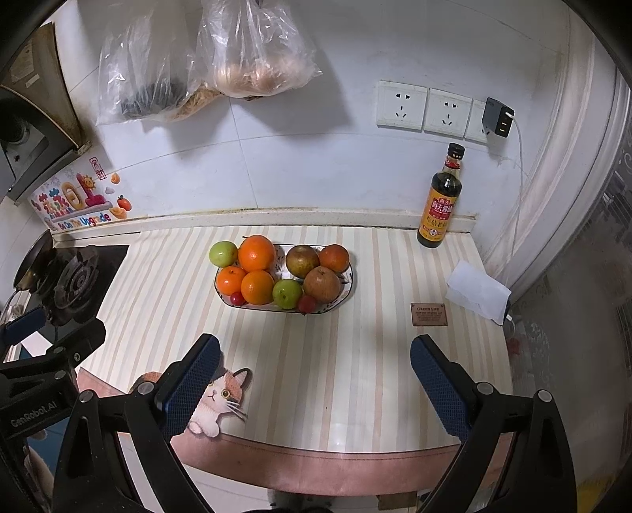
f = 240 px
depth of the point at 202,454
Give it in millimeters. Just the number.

288

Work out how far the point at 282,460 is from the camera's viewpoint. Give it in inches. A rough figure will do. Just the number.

11

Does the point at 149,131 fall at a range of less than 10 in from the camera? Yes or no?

No.

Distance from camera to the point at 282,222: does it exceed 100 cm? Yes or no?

No.

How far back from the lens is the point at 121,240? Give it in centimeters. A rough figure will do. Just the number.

62

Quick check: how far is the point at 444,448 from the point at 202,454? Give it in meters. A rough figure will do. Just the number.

0.40

